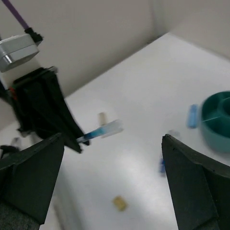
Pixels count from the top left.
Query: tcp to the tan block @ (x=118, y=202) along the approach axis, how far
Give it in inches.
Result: 2.2 inches
